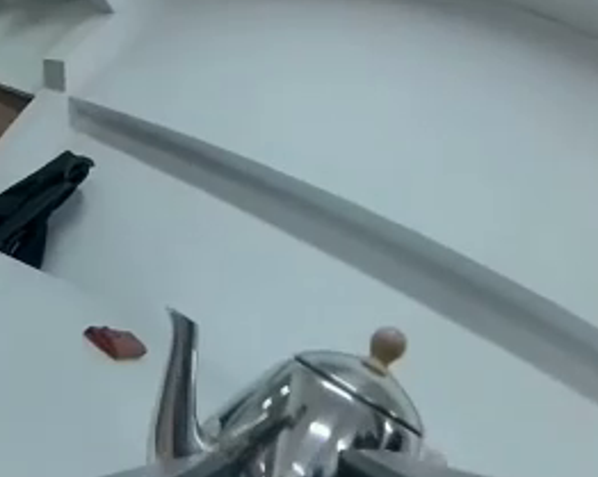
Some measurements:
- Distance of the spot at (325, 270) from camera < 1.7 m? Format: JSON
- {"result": true}
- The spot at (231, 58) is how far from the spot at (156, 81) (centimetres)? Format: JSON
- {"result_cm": 45}
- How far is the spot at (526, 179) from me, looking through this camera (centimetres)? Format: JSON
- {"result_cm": 111}
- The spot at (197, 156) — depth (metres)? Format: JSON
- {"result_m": 1.65}
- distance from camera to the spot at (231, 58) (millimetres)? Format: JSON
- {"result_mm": 1756}
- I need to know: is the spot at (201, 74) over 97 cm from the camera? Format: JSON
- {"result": true}
